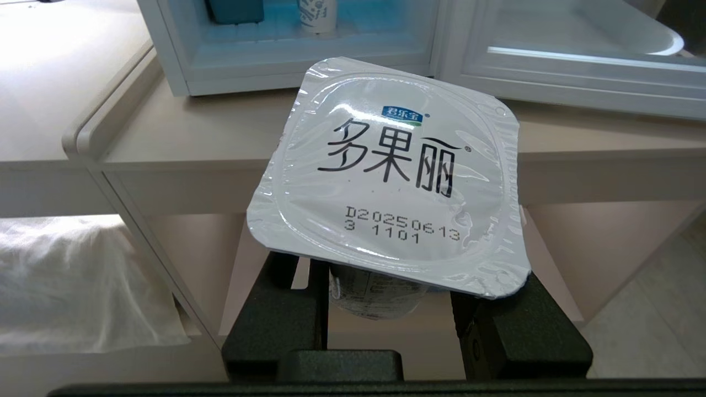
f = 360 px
Need depth of the spot at pixel (x=127, y=39) from the camera. Give it in cm. Roughly is fine. Digits only.
Answer: 64
How far does the camera sit from the spot at pixel (x=45, y=200)? Give it in cm. Roughly is fine. Digits only.
Answer: 45
If you measured from the camera, would the spot at pixel (x=204, y=124) or the spot at pixel (x=637, y=255) be closer?
Answer: spot at pixel (x=204, y=124)
Is the spot at pixel (x=561, y=23) further back in the scene than the spot at pixel (x=656, y=230)?
Answer: Yes
Looking at this photo, what's the depth of the spot at pixel (x=589, y=148)? Give it in cm. Roughly is fine. Digits only.
Answer: 43
What's the 3D distance the spot at pixel (x=656, y=230) to the spot at pixel (x=204, y=124)? Give it in cm. Roughly is fine. Digits only.
Answer: 72
Tell me how far it is between the spot at pixel (x=45, y=200) and the spot at pixel (x=127, y=39). Give it in cm. Roughly is fine. Digits only.
Answer: 35
Can you estimate how far the spot at pixel (x=637, y=255) is from the spot at pixel (x=561, y=23)? Give it in cm. Roughly is fine. Digits only.
Answer: 45
